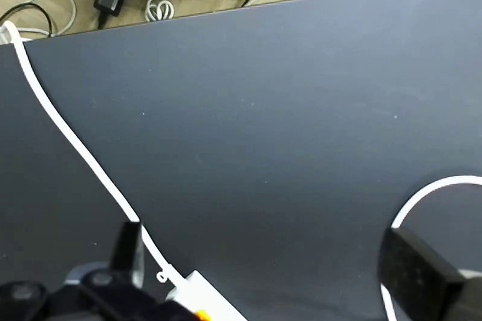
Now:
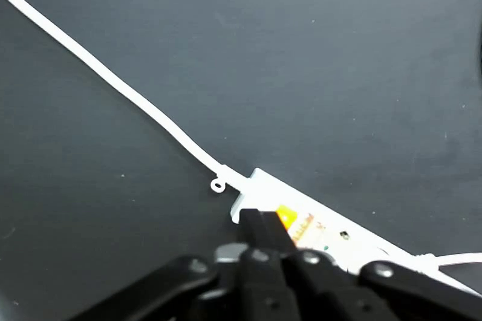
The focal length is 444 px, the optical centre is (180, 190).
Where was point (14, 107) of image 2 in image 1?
[27, 171]
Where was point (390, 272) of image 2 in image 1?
on the gripper
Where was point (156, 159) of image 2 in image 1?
hidden
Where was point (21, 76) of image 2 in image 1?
[38, 151]
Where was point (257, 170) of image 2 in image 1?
[195, 272]
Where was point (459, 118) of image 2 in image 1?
[354, 283]
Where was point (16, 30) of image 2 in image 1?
[42, 117]
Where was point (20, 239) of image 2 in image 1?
[7, 264]
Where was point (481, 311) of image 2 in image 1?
on the gripper
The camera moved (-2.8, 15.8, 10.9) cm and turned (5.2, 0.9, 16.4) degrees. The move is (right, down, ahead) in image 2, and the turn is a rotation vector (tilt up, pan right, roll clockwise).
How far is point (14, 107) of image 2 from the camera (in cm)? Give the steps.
Match in image 1: (27, 171)
Lens distortion: small
With the camera's turn undone = (27, 171) rotated by (-5.2, -0.9, -16.4) degrees = (25, 256)
Parallax in y = 256 - 107 = 149 px
Pixels from centre = 256 - 190 = 66 px
Depth = (focal length * move down - pixels from centre * move ahead) / parallax = (444 * 15.8 - 66 * 10.9) / 149 = (7015.2 - 719.4) / 149 = 6295.8 / 149 = 42.3 cm
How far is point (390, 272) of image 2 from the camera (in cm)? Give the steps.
Match in image 1: it moves with the camera, so can't triangulate
Depth ≈ 11.9 cm
